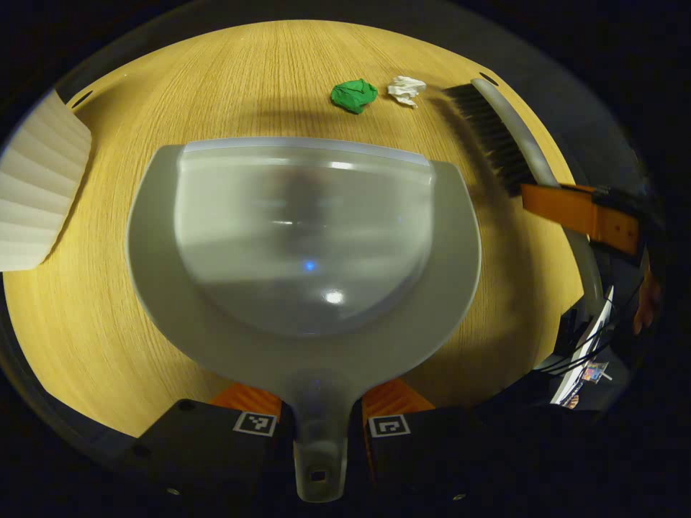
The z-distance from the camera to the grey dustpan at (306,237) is 152 millimetres.
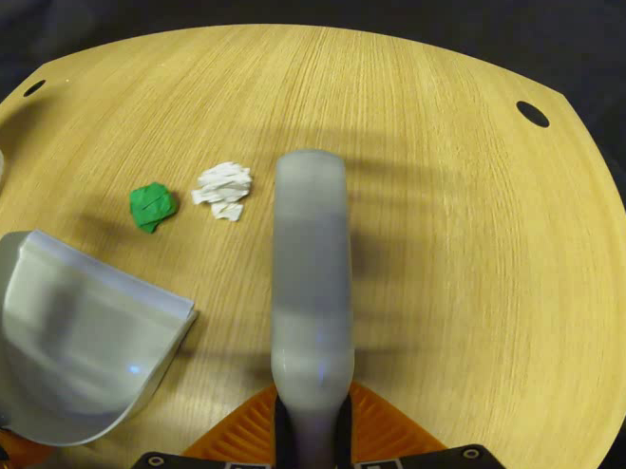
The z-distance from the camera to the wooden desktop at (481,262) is 213 millimetres.
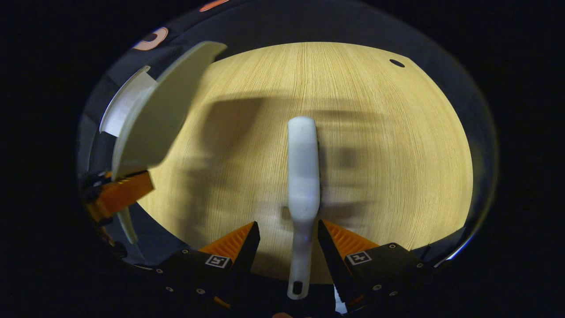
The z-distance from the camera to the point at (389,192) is 144 millimetres.
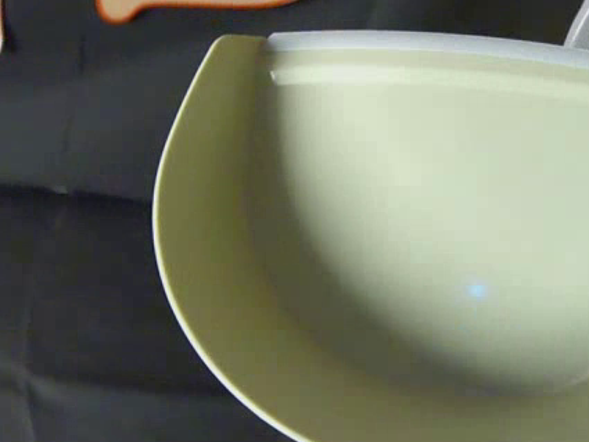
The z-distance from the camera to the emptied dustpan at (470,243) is 134 millimetres.
